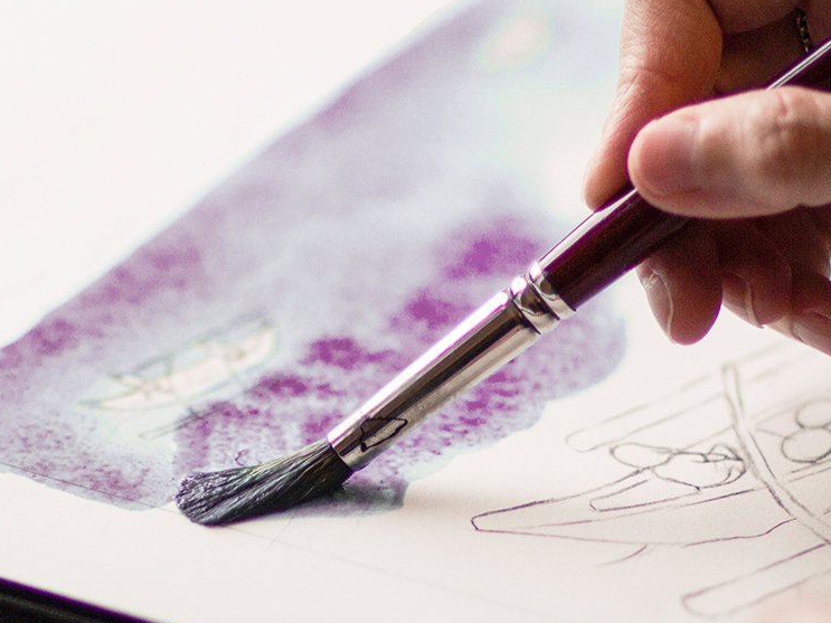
Planning a pinch grasp on the silver metal ferrule at column 451, row 367: how wide is it?
~0.9 cm
What is the true length of the silver metal ferrule at column 451, row 367, not its size in pixels?
~4.5 cm
For a two-finger grasp, how wide is the black brush bristles?
~0.8 cm
Need to know how long the black brush bristles is before moving on.
~3.0 cm
